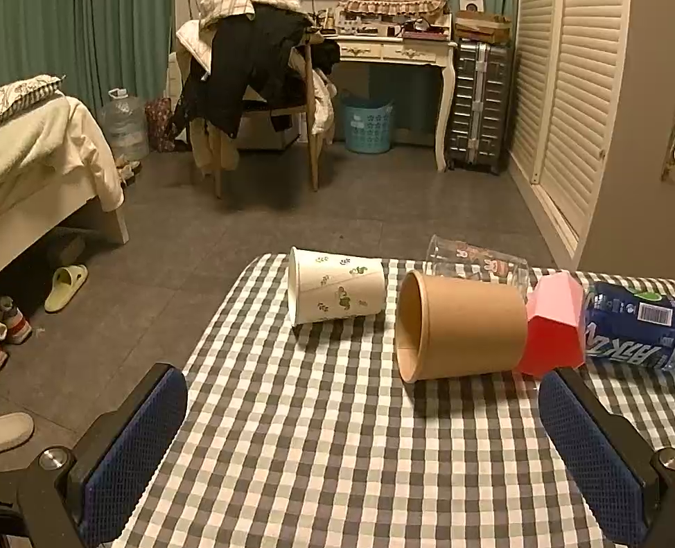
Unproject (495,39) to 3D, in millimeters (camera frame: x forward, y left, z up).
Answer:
(1836, -797, 1195)

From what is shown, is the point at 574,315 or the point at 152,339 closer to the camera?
the point at 574,315

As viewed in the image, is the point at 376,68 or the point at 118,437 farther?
the point at 376,68

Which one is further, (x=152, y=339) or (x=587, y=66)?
(x=587, y=66)

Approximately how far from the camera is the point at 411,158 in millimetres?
2389

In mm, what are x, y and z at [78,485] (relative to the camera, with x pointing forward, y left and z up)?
(63, 49, -41)

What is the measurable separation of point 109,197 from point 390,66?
68.67 inches

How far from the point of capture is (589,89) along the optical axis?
1.19 meters

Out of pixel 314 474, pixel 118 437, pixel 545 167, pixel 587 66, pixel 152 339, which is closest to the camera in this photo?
pixel 118 437

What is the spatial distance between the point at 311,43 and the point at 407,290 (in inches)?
62.70

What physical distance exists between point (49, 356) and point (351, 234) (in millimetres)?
1146

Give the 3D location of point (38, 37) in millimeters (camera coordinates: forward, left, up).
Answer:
(2171, 2214, 1646)

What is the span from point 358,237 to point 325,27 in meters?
1.33

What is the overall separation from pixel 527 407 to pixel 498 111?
2058 mm

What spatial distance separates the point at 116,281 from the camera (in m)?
1.34

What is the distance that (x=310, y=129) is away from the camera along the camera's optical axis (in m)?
1.75

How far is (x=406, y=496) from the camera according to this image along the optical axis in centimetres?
25.0

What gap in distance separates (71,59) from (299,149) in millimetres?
2131

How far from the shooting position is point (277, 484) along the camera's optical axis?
0.850 feet

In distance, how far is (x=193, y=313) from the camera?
3.967 feet

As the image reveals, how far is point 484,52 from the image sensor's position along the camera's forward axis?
1839 millimetres

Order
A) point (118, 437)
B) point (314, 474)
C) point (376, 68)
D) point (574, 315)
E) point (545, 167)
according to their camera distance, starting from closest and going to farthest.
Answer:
point (118, 437)
point (314, 474)
point (574, 315)
point (545, 167)
point (376, 68)

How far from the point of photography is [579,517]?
0.22 meters
